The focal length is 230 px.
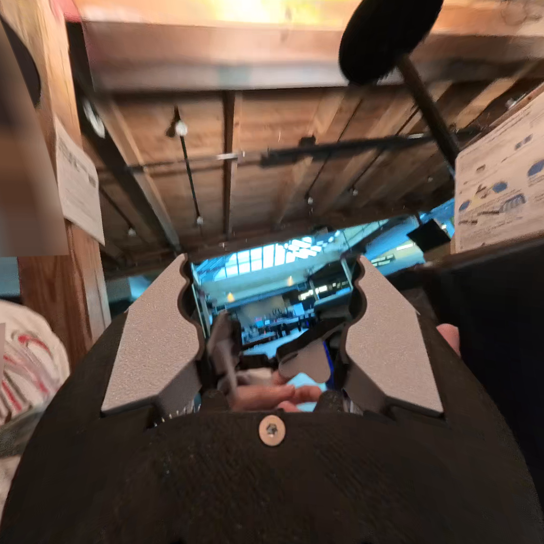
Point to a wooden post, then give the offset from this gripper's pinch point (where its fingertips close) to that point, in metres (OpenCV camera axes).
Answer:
(73, 294), offset (-0.642, 0.087, 0.587)

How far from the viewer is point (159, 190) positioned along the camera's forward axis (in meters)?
3.608

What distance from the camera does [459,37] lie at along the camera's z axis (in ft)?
6.814

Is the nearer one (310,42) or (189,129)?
(310,42)

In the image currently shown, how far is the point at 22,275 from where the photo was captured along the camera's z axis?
2.401ft

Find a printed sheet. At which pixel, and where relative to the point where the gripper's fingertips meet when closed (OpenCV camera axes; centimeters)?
(500, 191), offset (46.4, -14.9, 31.0)

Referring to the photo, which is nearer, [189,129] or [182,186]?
[189,129]

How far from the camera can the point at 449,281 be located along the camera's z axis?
6.07 inches

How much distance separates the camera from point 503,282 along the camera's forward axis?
13.9 centimetres

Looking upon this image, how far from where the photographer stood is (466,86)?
3.460m

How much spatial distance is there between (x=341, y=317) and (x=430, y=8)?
1.350m

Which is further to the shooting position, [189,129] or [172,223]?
[172,223]

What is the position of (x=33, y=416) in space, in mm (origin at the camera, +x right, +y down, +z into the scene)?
(-239, 145, 229)

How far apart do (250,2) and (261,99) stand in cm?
128.0

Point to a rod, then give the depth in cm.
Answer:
(428, 105), 84.5 cm

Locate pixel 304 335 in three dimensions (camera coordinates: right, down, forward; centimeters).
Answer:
(4.0, 7.8, 28.0)

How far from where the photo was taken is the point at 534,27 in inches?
89.06

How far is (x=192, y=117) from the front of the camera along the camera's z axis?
2672mm

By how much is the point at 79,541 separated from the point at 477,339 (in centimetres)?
19.5

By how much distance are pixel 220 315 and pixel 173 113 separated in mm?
3165
